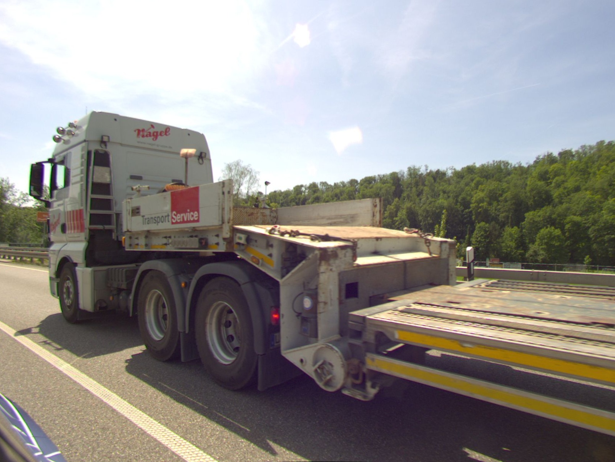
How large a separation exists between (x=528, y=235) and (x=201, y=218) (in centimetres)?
461

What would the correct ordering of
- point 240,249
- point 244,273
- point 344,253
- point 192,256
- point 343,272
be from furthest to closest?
point 192,256 → point 244,273 → point 343,272 → point 240,249 → point 344,253

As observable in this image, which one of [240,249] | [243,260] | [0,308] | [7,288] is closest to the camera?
[240,249]

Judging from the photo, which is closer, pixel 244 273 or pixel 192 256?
pixel 244 273

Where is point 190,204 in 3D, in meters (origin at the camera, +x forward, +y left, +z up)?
(6.21, 1.85, 0.41)

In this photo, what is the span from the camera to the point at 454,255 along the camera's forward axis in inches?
80.0

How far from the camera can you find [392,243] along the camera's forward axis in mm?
2421

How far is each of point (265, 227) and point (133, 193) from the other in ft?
10.3

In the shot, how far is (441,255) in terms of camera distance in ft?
7.78

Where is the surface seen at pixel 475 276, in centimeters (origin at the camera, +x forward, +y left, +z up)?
(221, -99, -26)

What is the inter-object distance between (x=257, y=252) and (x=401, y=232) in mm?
1445

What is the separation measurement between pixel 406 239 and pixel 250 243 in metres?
1.49

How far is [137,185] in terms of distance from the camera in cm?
558

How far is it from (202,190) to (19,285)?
1045cm

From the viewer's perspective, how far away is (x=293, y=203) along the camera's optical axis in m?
3.07

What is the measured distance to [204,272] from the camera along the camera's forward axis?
6.12 meters

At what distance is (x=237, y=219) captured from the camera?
346 cm

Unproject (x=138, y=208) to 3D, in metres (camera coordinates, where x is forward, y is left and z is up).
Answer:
(5.45, 2.34, 0.31)

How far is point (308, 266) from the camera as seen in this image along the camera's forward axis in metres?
4.06

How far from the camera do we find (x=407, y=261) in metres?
2.55

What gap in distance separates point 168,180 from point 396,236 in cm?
448

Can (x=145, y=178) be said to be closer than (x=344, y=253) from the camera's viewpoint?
No

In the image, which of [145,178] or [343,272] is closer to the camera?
[343,272]
